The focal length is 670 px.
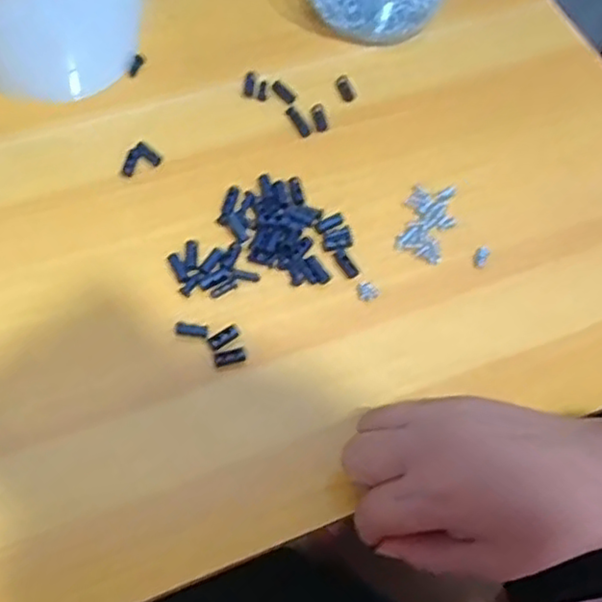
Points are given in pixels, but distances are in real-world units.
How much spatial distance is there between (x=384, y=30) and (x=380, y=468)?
1.097 ft

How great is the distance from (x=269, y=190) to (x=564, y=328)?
0.648 feet

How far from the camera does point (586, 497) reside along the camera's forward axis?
11.19 inches

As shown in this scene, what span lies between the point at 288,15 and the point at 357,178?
15.6 centimetres

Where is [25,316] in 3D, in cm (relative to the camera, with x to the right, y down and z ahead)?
(-15.7, 1.0, 37.5)

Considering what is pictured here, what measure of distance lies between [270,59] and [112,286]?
0.687ft

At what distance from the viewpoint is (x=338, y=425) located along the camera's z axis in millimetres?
366

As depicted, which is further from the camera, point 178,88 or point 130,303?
point 178,88

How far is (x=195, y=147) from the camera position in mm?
450

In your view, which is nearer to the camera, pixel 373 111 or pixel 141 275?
pixel 141 275

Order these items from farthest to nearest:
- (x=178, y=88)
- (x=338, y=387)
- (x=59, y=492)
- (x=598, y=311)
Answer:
(x=178, y=88)
(x=598, y=311)
(x=338, y=387)
(x=59, y=492)

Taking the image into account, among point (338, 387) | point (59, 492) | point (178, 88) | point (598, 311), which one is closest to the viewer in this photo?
point (59, 492)

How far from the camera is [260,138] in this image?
45.9 cm

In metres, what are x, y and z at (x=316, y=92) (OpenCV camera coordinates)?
(0.009, -0.141, 0.480)

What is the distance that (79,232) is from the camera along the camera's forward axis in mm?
403

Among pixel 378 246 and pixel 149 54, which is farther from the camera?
pixel 149 54

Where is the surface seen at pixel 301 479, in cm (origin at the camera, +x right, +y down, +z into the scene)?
(0.0, 9.6, 35.2)

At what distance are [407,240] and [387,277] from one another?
0.030 metres

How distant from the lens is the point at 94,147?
436mm

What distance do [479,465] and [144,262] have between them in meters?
0.221

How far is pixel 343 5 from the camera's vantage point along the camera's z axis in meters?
0.511

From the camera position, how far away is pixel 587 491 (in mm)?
284

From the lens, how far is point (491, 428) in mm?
312
